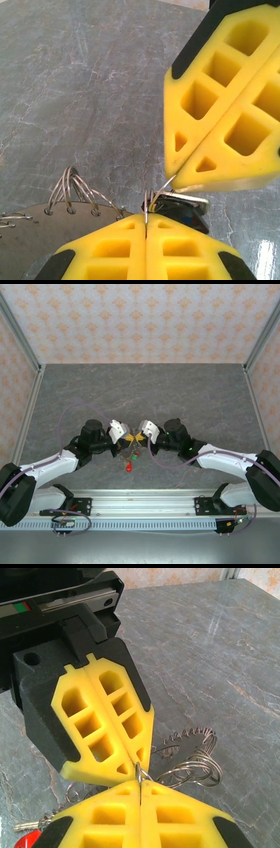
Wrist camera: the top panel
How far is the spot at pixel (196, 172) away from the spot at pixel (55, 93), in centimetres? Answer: 30.4 centimetres
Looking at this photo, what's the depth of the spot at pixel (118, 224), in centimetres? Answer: 8.0 centimetres
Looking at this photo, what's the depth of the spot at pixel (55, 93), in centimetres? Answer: 33.3 centimetres
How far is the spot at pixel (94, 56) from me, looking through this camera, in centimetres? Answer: 40.2 centimetres
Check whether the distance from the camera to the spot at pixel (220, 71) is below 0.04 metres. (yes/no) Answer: no
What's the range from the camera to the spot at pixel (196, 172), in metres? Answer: 0.074 metres
